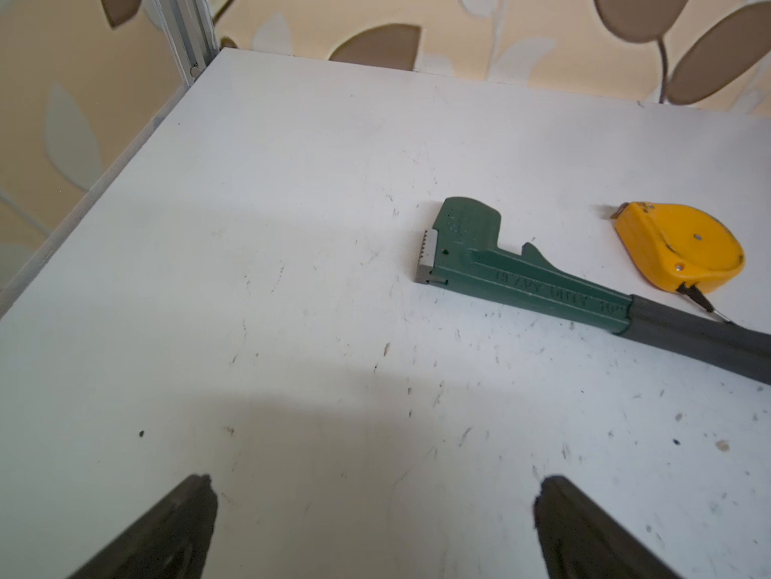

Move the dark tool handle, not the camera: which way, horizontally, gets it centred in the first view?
left
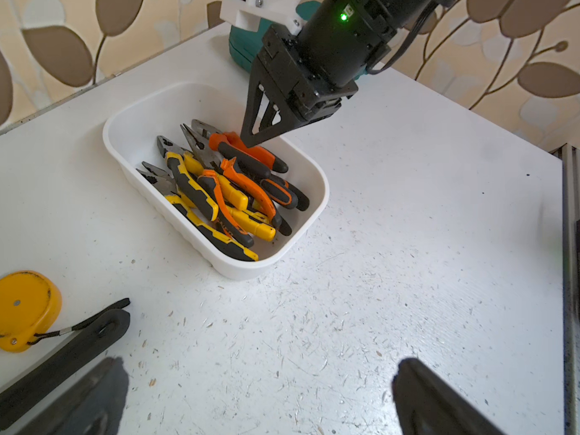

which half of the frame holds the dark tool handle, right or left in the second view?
left
